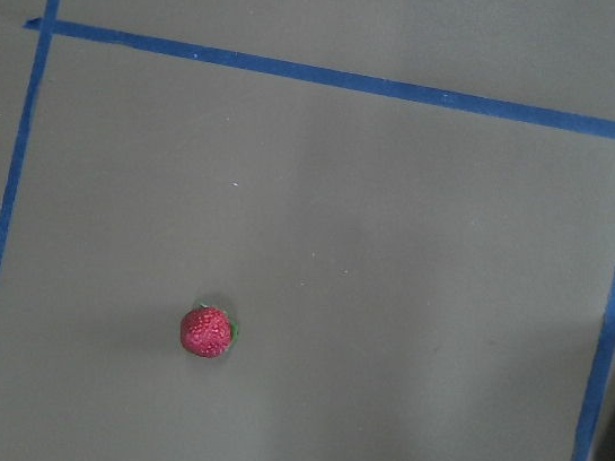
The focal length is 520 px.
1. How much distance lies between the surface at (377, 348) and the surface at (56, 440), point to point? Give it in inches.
9.1
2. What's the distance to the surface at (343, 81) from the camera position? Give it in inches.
12.8
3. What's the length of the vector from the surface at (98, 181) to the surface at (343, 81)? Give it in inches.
7.0
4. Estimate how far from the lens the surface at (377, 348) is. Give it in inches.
12.6
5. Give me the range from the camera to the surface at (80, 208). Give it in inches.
14.3
